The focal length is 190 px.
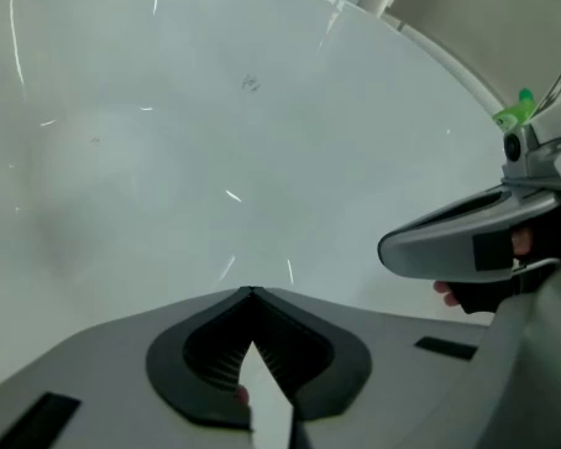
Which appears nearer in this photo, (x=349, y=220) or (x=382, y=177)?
(x=382, y=177)

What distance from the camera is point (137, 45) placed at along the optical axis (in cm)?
27.6

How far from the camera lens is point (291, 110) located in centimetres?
28.9

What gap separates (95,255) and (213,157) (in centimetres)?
31.3

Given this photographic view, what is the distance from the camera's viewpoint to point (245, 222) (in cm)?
38.0

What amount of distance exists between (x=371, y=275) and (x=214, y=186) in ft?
1.191

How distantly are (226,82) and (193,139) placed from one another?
16.3 centimetres

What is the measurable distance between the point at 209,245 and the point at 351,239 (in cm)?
26.4

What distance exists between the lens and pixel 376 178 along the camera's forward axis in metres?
0.285

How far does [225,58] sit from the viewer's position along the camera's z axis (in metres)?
0.278

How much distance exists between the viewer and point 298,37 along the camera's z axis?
214mm

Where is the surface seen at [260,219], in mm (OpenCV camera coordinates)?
(-42, -10, 389)

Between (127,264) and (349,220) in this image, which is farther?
(349,220)

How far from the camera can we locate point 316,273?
371 mm

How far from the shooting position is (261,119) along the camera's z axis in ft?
1.051

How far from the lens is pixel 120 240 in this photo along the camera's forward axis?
0.835 feet

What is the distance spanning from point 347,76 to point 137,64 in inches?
21.78

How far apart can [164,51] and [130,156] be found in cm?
31.3

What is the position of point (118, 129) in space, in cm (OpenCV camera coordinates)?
(-40.8, -23.5, 32.4)

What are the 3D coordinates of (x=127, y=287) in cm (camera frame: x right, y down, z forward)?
(-23.6, 11.0, 23.5)
